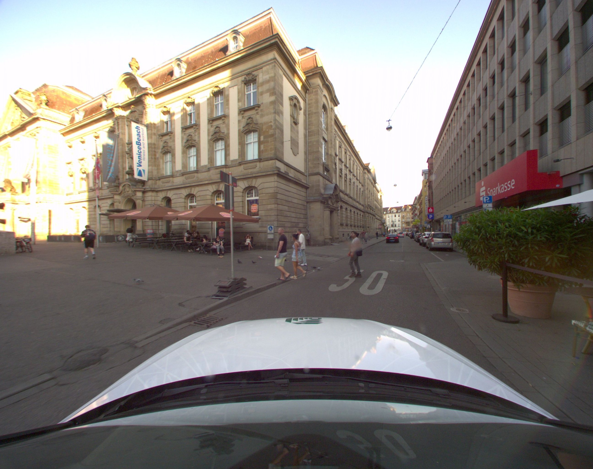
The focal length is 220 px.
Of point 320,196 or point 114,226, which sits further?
point 114,226

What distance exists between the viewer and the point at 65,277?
7.34m

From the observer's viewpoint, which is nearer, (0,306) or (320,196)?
(0,306)

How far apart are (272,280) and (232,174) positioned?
3.35 m

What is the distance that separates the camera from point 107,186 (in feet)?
95.0

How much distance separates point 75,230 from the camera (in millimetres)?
33006

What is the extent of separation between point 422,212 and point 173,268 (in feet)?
264

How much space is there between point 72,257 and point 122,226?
56.2ft

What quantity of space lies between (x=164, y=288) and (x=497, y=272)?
7.70 m

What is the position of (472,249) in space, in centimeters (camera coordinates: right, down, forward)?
(331, 31, 428)

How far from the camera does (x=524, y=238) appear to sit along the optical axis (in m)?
3.64

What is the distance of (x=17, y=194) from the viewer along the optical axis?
33.6 m

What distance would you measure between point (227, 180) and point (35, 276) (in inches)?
301

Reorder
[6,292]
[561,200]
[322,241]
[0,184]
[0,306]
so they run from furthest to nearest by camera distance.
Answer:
[0,184] > [322,241] > [6,292] > [0,306] > [561,200]

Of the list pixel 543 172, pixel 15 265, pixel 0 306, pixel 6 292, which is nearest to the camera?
pixel 0 306

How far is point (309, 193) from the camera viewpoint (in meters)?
24.1

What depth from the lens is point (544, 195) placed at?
13.2 meters

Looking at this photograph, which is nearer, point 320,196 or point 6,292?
point 6,292

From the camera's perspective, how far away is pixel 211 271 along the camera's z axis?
892 cm

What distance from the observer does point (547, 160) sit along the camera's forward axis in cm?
1158

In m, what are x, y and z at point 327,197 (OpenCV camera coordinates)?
(2.92, -3.86, 24.34)

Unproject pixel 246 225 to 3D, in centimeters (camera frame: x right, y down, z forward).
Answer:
(-487, -71, 1981)

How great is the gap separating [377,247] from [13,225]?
170 feet
